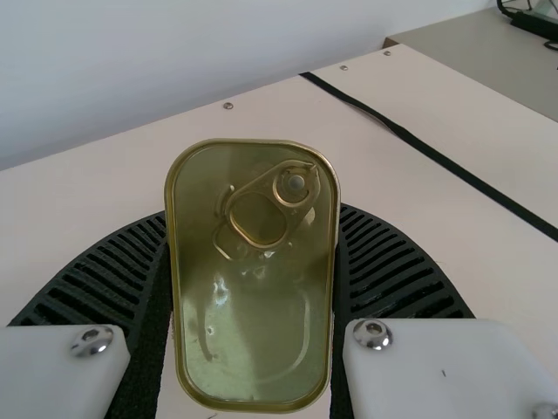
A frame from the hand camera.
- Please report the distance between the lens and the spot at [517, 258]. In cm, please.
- 36.0 centimetres
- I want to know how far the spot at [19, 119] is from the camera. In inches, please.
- 14.5 inches
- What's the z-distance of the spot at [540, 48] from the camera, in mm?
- 813 millimetres
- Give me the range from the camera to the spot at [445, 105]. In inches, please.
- 21.8 inches
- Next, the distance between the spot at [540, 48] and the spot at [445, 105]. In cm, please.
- 49.1 centimetres
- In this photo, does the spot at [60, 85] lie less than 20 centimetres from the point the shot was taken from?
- no
